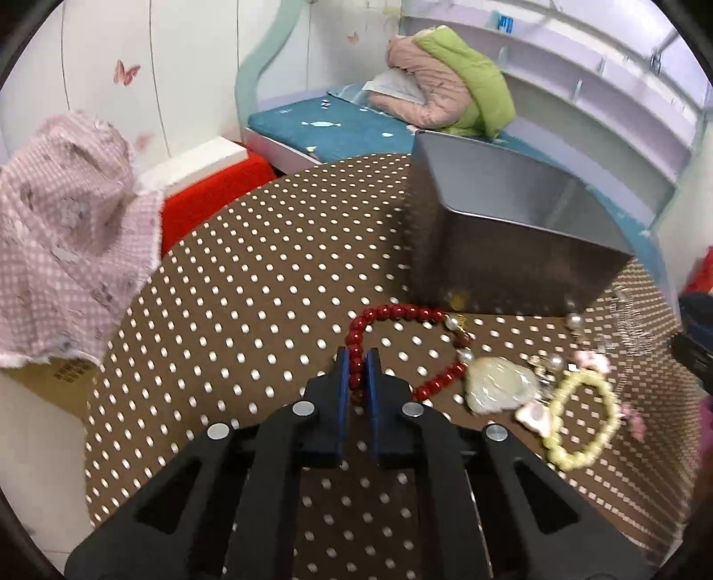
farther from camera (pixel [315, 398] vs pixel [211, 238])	Pixel [211, 238].
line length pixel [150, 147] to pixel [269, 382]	131.2 centimeters.
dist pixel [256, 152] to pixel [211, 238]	119.7 centimeters.
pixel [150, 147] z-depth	83.7 centimeters.
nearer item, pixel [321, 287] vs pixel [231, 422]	Pixel [231, 422].
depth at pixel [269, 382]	12.2 centimeters.
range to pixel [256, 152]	113.7 centimeters.
